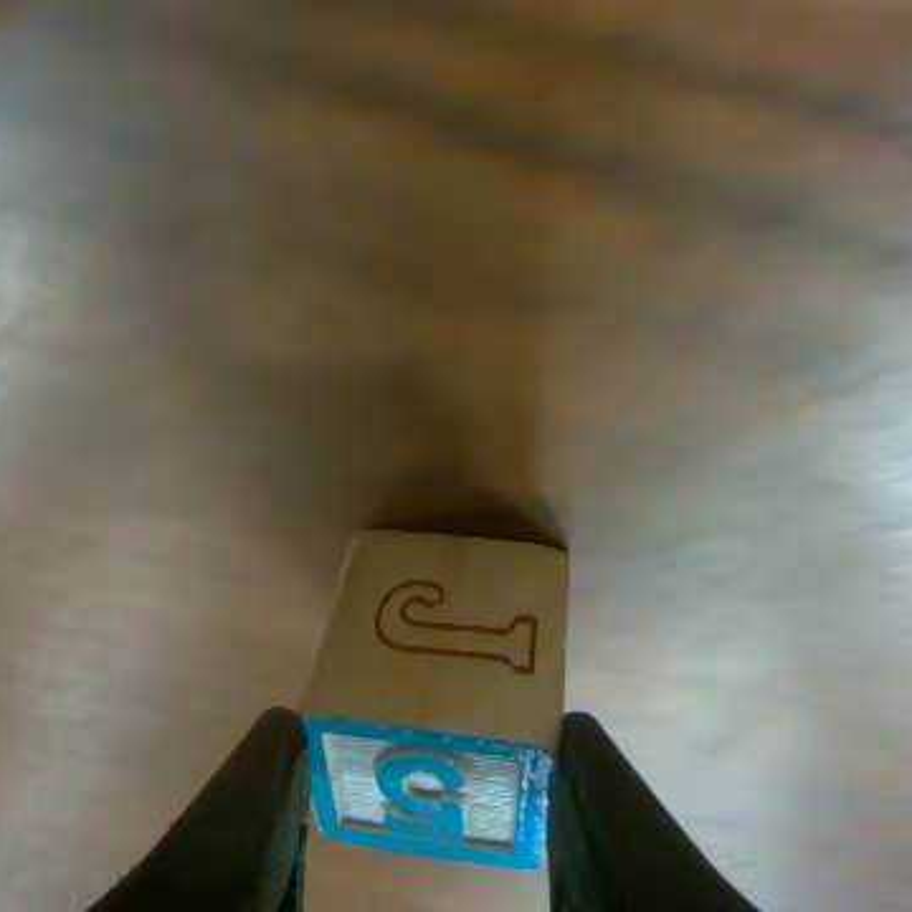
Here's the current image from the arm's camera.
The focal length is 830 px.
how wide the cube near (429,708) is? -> 0.029 metres.
